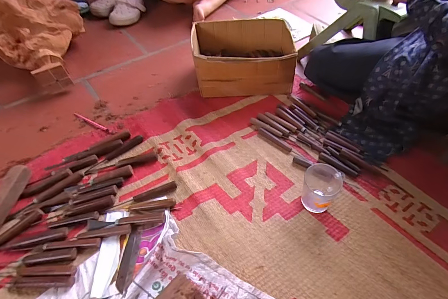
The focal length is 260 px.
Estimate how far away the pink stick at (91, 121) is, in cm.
82.9
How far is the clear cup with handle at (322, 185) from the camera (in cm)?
65.2
